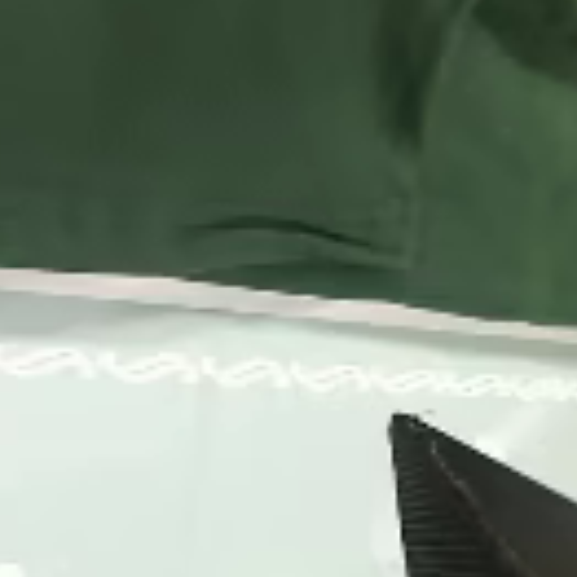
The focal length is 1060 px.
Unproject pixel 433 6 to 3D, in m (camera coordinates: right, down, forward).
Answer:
(0.045, -0.088, 0.337)

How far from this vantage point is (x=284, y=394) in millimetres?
336

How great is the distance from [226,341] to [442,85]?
0.358 ft

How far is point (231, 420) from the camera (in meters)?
0.325

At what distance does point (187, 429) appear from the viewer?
1.034 feet

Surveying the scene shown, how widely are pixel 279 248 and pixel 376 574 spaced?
0.419ft

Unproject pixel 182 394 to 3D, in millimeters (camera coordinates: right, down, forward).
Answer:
(-31, 31, 313)

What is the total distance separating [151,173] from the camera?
28.4 centimetres

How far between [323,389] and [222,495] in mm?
48

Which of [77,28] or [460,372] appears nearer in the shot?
[77,28]

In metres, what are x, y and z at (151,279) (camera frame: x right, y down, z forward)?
(-0.039, -0.003, 0.300)

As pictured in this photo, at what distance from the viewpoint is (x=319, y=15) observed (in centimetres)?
31.1

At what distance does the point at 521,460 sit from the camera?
0.410 meters

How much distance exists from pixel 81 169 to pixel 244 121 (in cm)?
5.3

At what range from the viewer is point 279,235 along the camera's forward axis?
1.039 ft

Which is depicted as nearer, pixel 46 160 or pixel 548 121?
pixel 46 160

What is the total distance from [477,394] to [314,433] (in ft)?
0.245

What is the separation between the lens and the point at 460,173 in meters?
0.359

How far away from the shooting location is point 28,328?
27.9 cm

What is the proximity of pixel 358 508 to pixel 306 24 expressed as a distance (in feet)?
0.531
